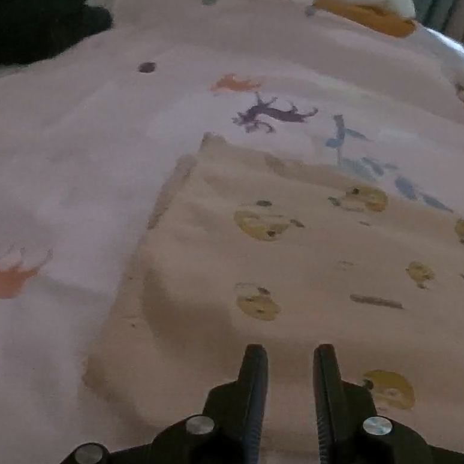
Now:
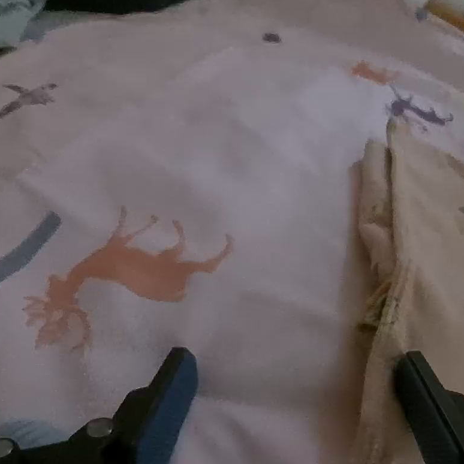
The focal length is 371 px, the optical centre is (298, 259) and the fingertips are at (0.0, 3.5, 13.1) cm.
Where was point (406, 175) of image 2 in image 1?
[199, 181]
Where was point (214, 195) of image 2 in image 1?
[51, 222]
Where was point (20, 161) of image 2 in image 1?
out of view
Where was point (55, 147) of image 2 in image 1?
out of view
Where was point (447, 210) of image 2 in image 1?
[237, 206]
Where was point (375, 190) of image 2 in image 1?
[162, 200]
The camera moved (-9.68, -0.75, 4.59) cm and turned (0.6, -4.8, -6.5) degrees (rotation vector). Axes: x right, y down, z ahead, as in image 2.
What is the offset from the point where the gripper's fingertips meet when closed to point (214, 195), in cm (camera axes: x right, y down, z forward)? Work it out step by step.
Match in image 1: (51, 222)
Lens distortion: too large to triangulate
Depth ≈ 16.2 cm
Right of the camera ≈ -3.8 cm
Down from the camera ≈ -2.9 cm
From the fingertips = (right, down, depth) − fingertips = (-3.8, -2.9, 16.2) − (0.0, 3.5, 13.1) = (-3.8, -6.4, 3.1) cm
Would closing now pinch that exact spot? no
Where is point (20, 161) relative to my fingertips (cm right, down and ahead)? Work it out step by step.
Match in image 1: out of view, so can't triangulate
Depth ≈ 13.8 cm
Right of the camera ≈ -13.5 cm
Down from the camera ≈ -4.8 cm
From the fingertips = (right, down, depth) − fingertips = (-13.5, -4.8, 13.8) − (0.0, 3.5, 13.1) = (-13.5, -8.3, 0.7) cm
Would closing now pinch that exact spot? no
